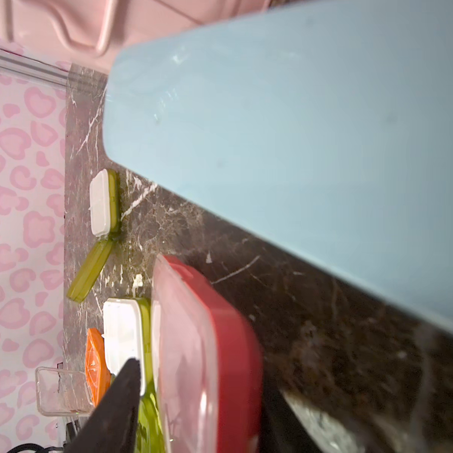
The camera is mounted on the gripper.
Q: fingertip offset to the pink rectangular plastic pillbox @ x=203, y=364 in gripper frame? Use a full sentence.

For the tool tip to get to the pink rectangular plastic pillbox @ x=203, y=364, move it 0.4 centimetres to the right, 2.0 centimetres up and 1.2 centimetres back.

